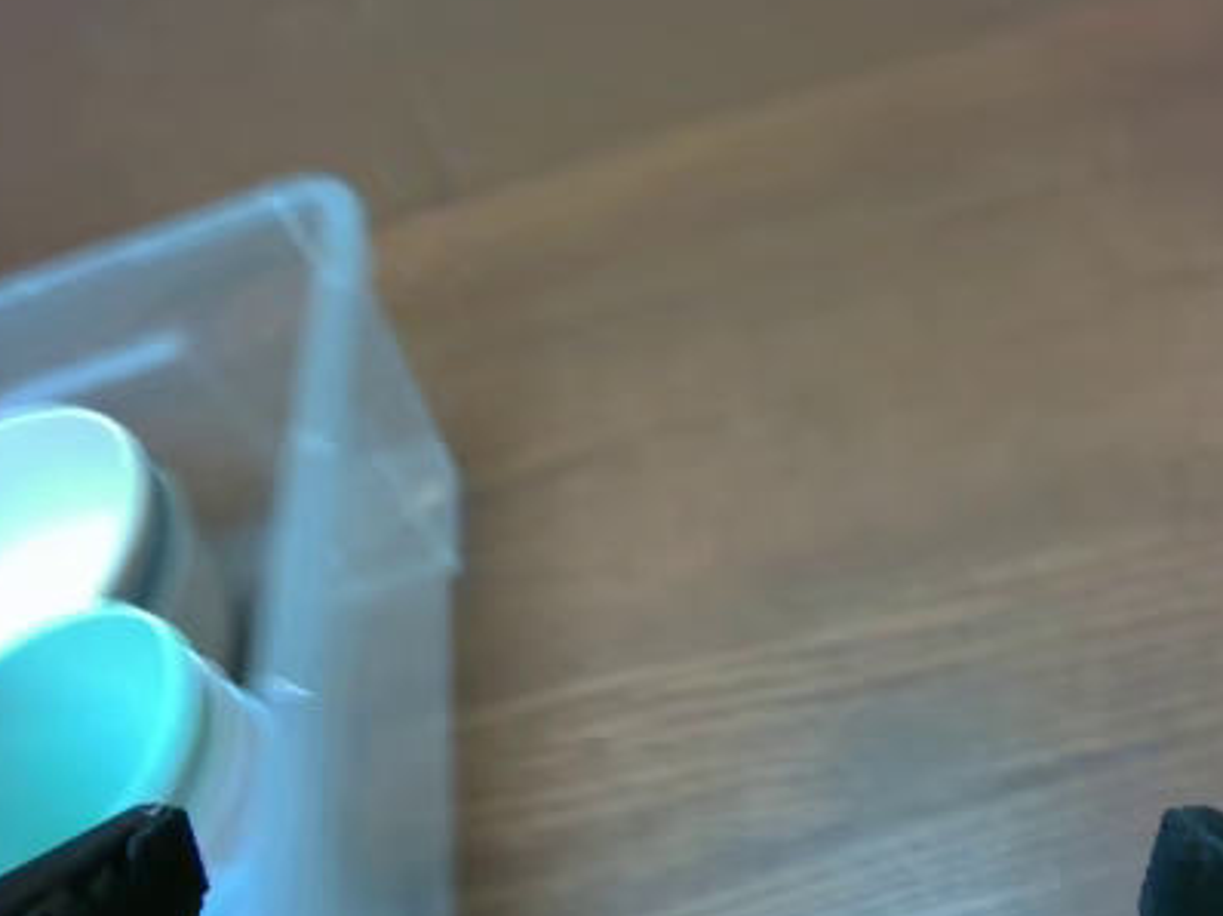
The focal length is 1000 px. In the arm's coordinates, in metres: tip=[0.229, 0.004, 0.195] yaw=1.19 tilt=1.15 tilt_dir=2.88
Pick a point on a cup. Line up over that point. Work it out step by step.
Cup: pixel (13, 524)
Going straight down, the gripper lands: below the picture
Offset right in the picture ≈ -0.317 m
Offset up in the picture ≈ 0.222 m
Picture right, in the arm's axes = (cos(yaw), sin(yaw)) = (cos(1.19), sin(1.19)) = (0.372, 0.928)
Picture up, in the arm's axes = (-sin(yaw), cos(yaw)) = (-0.928, 0.372)
Move = offset right × picture right + offset up × picture up = -0.317 × (0.372, 0.928) + 0.222 × (-0.928, 0.372) = (-0.324, -0.212) m
New position = tip + move = (0.229, 0.004) + (-0.324, -0.212) = (-0.095, -0.208) m
Length of the move = √((-0.324)² + (-0.212)²) = 0.387 m
Lined up to begin with (within 0.02 m)? 0.387 ≥ 0.02, so no
